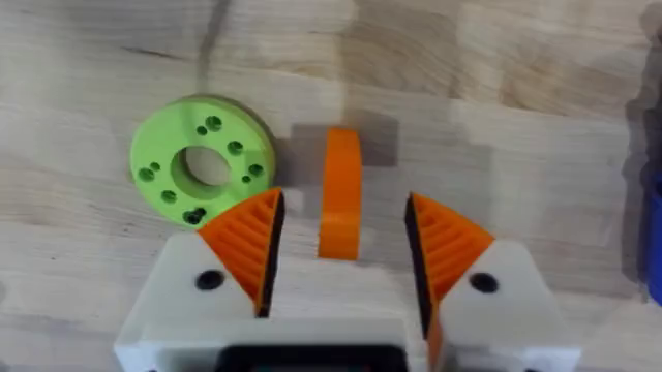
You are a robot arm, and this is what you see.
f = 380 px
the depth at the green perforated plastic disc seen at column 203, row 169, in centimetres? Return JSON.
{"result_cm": 25.7}
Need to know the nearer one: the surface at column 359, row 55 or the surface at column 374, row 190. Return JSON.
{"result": "surface at column 359, row 55"}
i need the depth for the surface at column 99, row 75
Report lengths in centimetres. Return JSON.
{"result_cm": 23.4}
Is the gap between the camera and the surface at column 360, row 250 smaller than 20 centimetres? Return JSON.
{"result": false}
